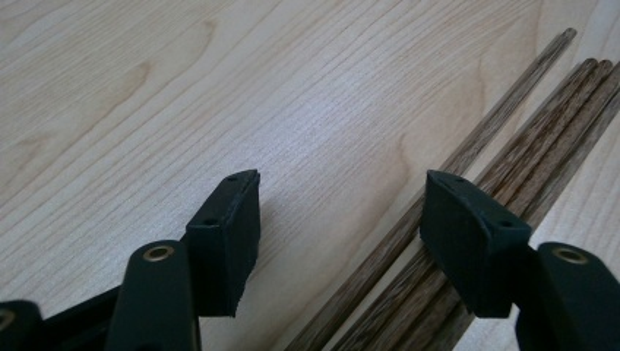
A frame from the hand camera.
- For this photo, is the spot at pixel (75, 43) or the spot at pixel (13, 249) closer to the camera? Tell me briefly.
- The spot at pixel (13, 249) is closest.
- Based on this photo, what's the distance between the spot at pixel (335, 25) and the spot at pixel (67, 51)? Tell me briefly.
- Best guess: 11.4 centimeters.
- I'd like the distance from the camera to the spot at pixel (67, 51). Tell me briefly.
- About 13.1 centimeters from the camera.
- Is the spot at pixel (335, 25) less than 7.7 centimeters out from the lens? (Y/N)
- N
